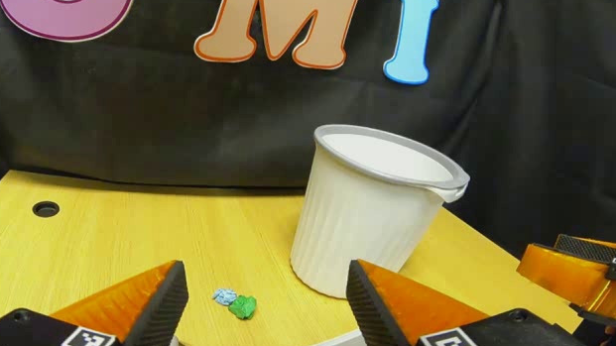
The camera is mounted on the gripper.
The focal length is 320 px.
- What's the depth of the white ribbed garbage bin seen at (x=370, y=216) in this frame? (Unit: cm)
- About 35.5 cm from the camera.
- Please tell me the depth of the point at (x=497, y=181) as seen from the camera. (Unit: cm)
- Looks like 73.0 cm.
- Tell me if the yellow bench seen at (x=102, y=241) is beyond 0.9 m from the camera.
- No
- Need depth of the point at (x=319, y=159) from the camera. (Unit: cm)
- Somewhere near 39.1 cm.
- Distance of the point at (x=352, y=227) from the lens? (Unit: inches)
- The depth is 14.6 in.
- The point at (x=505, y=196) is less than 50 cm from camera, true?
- No
